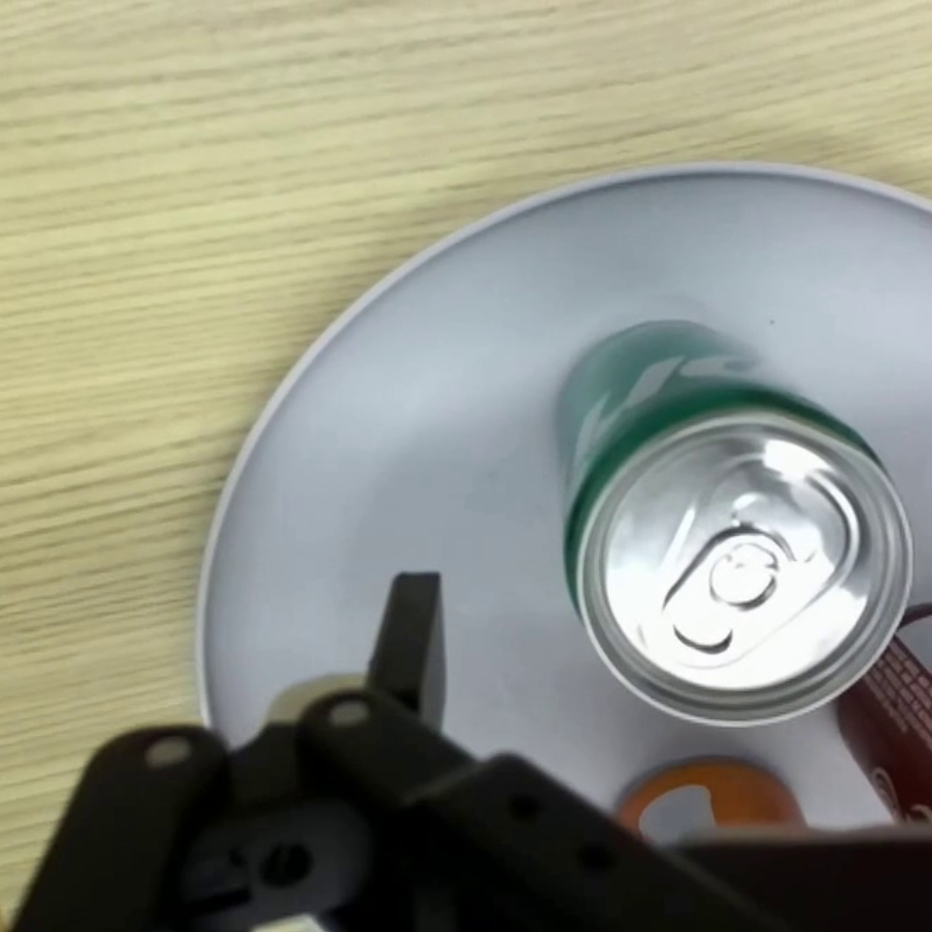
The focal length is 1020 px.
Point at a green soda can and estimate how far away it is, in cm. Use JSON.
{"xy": [736, 522], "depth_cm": 16.1}
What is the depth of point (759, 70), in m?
0.24
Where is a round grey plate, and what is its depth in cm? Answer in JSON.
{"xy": [917, 326], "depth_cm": 25.6}
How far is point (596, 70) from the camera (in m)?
0.24
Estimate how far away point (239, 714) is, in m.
0.28
